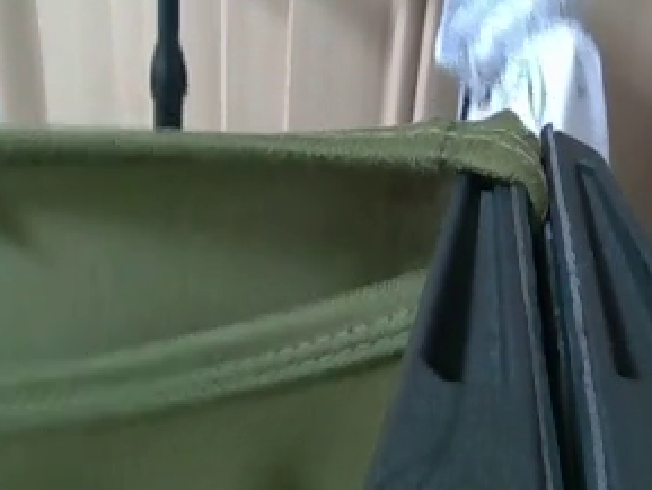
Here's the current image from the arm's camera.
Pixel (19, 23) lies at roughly 122.0 cm from the camera.
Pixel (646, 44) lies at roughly 56.2 cm from the camera.
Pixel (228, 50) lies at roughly 92.9 cm from the camera.
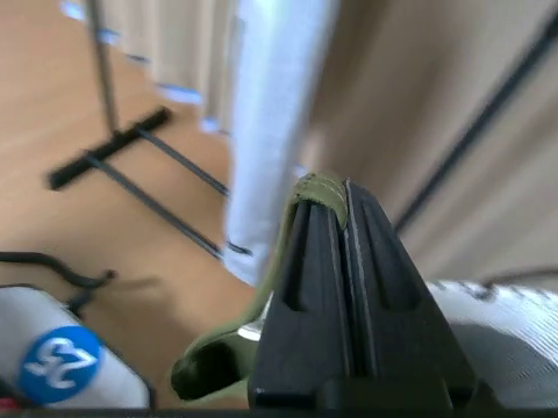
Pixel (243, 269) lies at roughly 74.3 cm from the camera.
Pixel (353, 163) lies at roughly 95.3 cm from the camera.
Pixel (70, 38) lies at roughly 120.8 cm from the camera.
